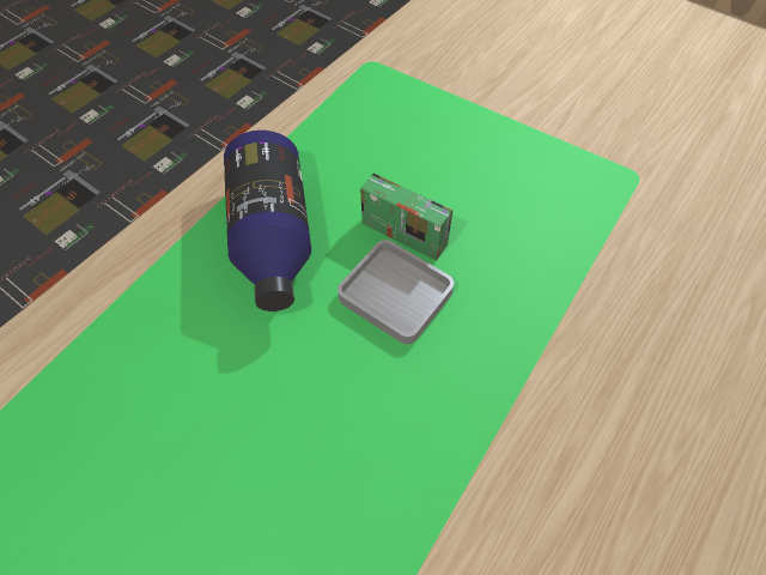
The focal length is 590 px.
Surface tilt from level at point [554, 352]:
0 degrees
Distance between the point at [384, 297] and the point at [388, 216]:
71 millimetres
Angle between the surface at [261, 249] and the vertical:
55 degrees
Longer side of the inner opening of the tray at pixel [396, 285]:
71 millimetres
